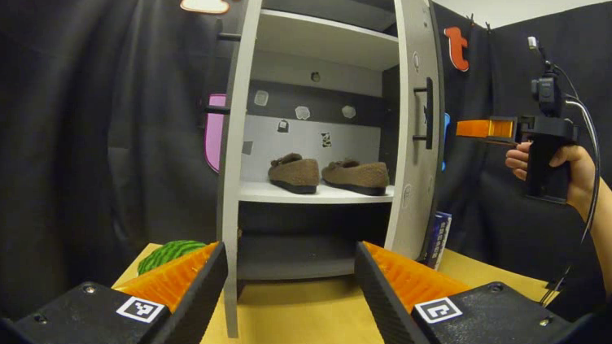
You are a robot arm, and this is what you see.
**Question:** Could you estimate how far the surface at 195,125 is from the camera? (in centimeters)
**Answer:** Roughly 76.6cm.

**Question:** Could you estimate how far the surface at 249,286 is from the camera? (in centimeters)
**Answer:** Roughly 62.8cm.

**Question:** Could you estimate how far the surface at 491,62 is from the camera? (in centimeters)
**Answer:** Roughly 90.2cm.

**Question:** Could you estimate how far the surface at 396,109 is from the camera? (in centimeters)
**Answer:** Roughly 74.1cm.

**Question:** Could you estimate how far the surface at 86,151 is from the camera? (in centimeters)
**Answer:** Roughly 50.8cm.

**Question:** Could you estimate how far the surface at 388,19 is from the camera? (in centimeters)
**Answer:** Roughly 65.4cm.

